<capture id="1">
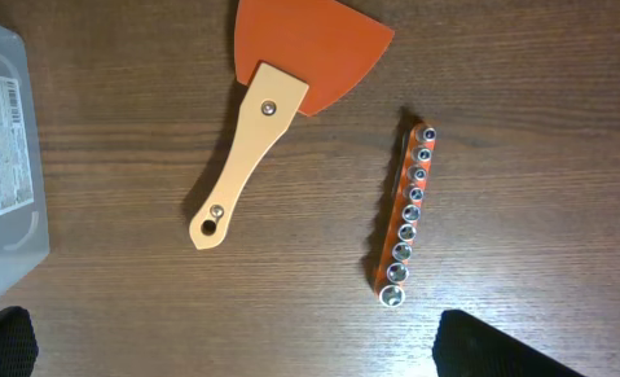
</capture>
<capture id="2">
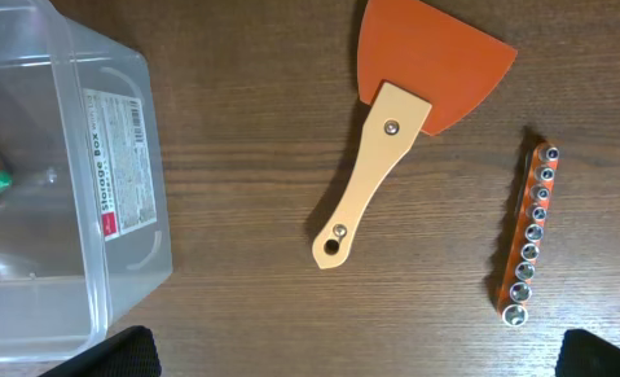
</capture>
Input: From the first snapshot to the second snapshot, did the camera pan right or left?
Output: left
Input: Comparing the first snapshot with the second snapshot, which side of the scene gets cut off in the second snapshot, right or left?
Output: right
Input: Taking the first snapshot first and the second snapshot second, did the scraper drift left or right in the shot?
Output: right
